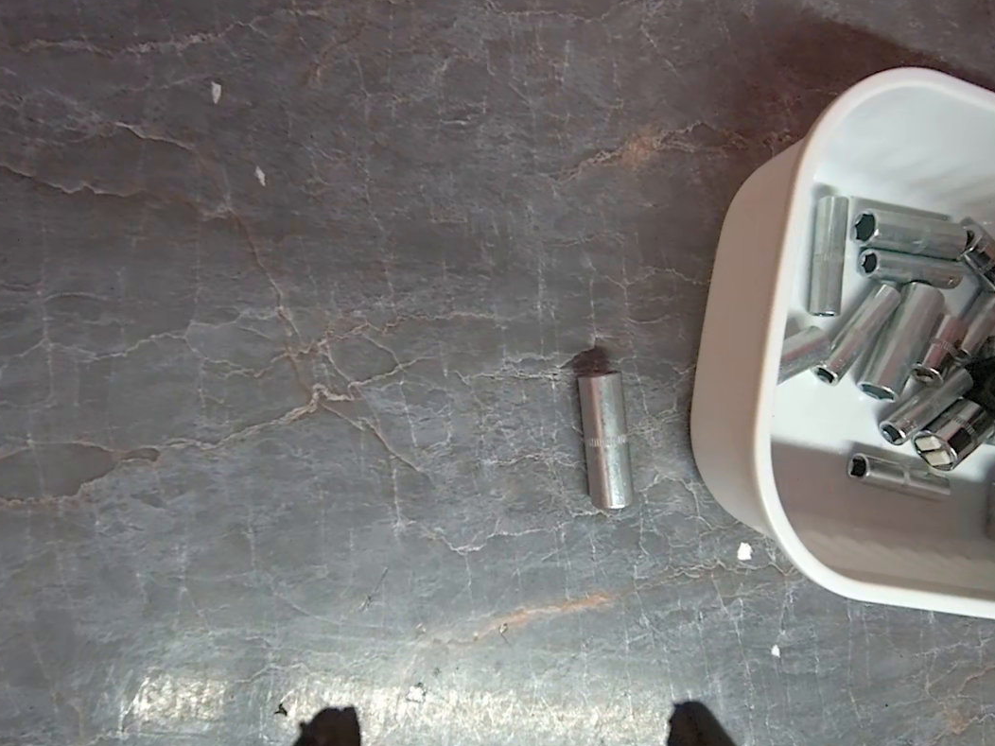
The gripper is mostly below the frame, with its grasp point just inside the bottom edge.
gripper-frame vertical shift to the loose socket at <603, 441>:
4.0 cm down
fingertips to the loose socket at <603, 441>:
15.0 cm
